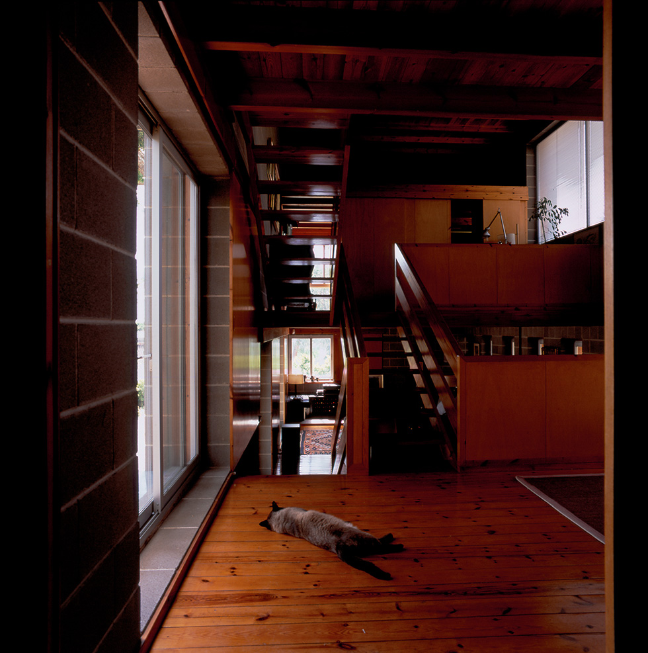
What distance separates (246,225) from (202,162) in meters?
1.02

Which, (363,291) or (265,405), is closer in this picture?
(265,405)

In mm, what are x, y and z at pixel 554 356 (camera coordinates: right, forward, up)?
(2120, 3846, -274)

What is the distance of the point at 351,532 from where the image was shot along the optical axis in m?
2.31

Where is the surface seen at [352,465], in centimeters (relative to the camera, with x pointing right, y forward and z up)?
(24, 352, -117)

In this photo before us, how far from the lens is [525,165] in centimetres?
914

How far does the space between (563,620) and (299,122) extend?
3.83 metres

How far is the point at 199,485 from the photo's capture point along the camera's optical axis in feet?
10.1

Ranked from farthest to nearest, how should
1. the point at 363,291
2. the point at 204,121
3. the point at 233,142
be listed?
the point at 363,291, the point at 233,142, the point at 204,121

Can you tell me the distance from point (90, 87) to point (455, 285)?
18.4 ft

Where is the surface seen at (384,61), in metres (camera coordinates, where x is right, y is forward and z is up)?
(0.41, 2.80, 1.78)

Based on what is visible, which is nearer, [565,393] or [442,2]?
[442,2]

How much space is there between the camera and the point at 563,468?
12.1 feet

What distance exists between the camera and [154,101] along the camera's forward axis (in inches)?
90.7

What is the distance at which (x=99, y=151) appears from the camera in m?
1.24

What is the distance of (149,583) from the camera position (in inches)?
74.2

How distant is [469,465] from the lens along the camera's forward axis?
3672 millimetres

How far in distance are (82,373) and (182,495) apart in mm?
2029

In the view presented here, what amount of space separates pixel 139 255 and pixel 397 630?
2.13 metres

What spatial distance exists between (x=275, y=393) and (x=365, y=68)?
5773mm

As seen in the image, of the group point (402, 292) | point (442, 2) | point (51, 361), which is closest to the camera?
point (51, 361)

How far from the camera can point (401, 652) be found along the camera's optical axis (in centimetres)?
160

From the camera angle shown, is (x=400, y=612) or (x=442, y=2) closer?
(x=400, y=612)
